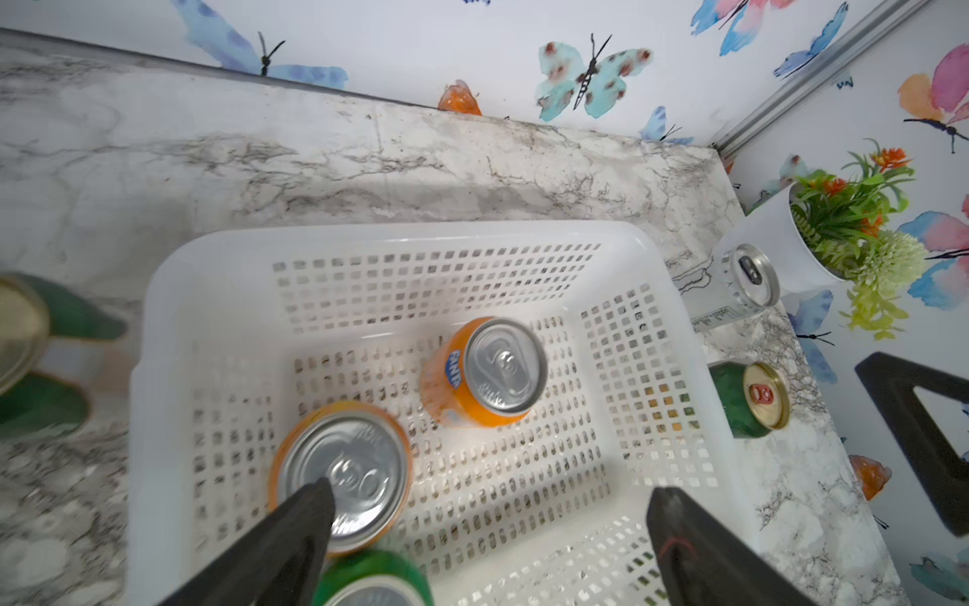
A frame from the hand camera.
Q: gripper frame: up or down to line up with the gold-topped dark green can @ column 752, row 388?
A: Down
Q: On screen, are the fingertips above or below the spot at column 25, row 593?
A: Above
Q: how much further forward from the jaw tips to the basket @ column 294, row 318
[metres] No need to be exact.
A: 0.14 m
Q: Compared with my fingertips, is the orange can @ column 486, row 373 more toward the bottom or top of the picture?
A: Top
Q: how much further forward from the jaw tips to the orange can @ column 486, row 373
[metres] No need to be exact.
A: 0.09 m
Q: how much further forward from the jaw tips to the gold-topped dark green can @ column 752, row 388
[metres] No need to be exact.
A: 0.16 m
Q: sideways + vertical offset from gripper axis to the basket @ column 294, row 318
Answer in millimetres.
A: Left: 135 mm, down: 24 mm
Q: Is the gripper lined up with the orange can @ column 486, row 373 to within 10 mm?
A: No
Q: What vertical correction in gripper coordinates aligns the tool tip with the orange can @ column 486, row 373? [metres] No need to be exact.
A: Down: 0.03 m
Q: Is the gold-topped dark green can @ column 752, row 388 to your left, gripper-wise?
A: No
